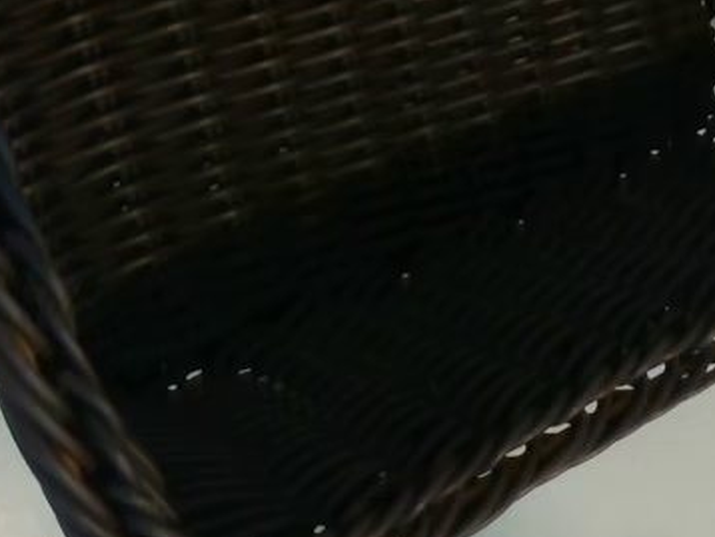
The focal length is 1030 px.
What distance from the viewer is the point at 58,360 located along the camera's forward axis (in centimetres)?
12.8

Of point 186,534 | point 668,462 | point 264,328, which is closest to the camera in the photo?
point 186,534

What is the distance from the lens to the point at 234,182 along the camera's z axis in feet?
0.603

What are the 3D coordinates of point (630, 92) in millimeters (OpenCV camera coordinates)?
(56, -36, 221)

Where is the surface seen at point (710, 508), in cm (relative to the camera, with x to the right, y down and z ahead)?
(9.1, 6.3, 27.5)

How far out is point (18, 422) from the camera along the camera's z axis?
0.128 m

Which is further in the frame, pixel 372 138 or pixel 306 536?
pixel 372 138

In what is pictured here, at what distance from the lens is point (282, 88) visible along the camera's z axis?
186 mm

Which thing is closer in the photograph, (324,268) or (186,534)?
(186,534)

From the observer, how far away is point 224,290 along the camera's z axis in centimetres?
18.5

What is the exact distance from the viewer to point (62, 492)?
12.9 cm

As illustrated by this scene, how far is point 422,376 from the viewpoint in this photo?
0.563ft

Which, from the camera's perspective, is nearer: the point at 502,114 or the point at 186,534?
the point at 186,534

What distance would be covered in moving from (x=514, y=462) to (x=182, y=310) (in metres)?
0.063

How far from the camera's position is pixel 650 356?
16.5 centimetres

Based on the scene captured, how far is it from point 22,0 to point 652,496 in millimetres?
190

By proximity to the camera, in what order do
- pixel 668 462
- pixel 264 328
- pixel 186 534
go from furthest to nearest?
1. pixel 668 462
2. pixel 264 328
3. pixel 186 534

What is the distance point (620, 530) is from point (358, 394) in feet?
0.387

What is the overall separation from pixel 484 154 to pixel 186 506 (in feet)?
0.319

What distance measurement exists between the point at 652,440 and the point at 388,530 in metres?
0.131

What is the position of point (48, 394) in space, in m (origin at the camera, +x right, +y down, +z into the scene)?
(-0.039, 0.016, 0.127)

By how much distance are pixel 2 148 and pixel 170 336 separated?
63 millimetres

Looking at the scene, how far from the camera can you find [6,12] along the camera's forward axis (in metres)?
0.158
